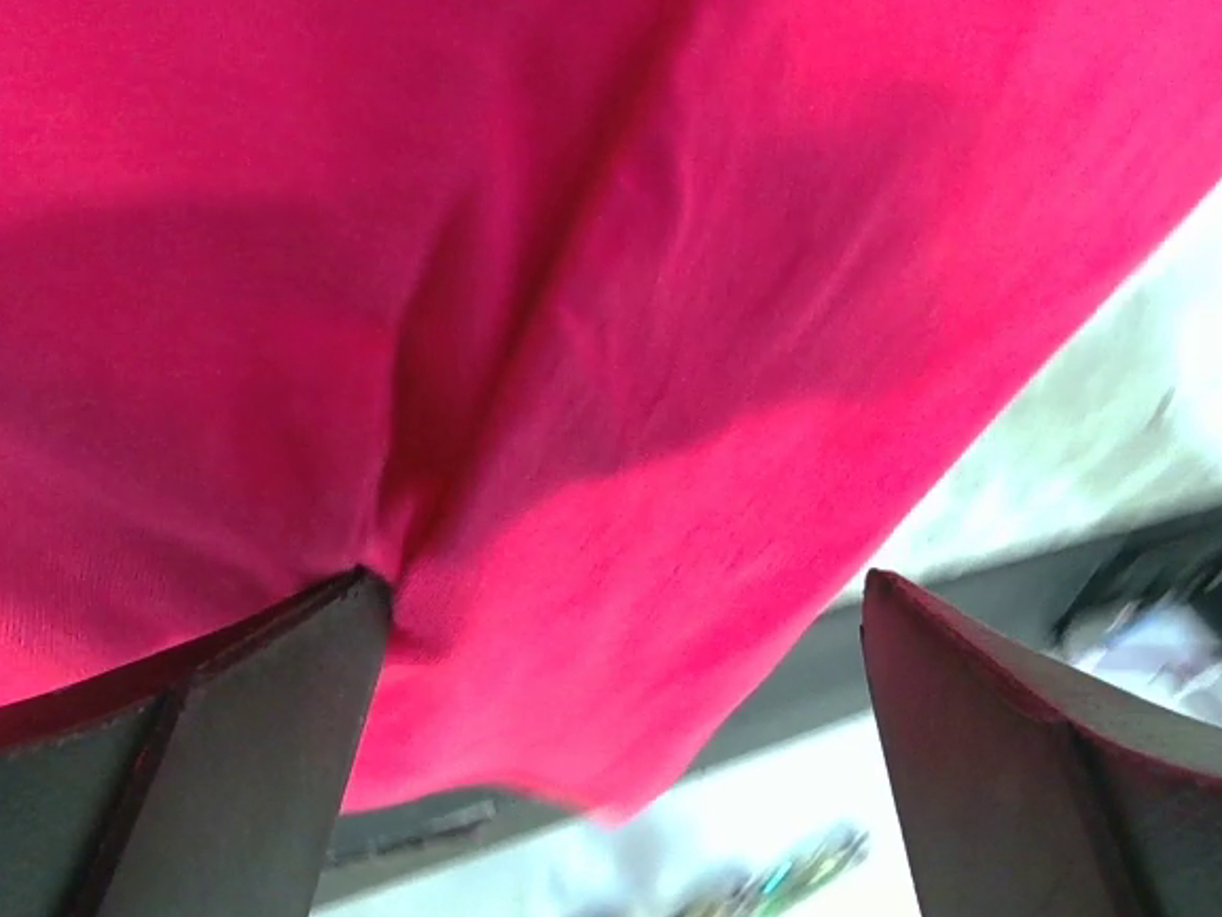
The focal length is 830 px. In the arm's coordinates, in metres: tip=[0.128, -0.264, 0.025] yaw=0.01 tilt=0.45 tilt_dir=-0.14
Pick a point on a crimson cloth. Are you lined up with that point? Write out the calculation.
Crimson cloth: pixel (574, 299)
Where the gripper would land: (602, 546)
Offset right in the image ≈ 0.001 m
Offset up in the image ≈ 0.055 m
Image right, in the arm's axes = (cos(yaw), sin(yaw)) = (cos(0.01), sin(0.01)) = (1.000, 0.010)
Image up, in the arm's axes = (-sin(yaw), cos(yaw)) = (-0.010, 1.000)
Move = offset right · image right + offset up · image up = 0.001 · (1.000, 0.010) + 0.055 · (-0.010, 1.000) = (0.000, 0.055) m
New position = tip + move = (0.128, -0.264) + (0.000, 0.055) = (0.128, -0.209) m
Distance to move = √(0.000² + 0.055²) = 0.055 m
Lined up (within 0.02 m)? 0.055 ≥ 0.02, so no
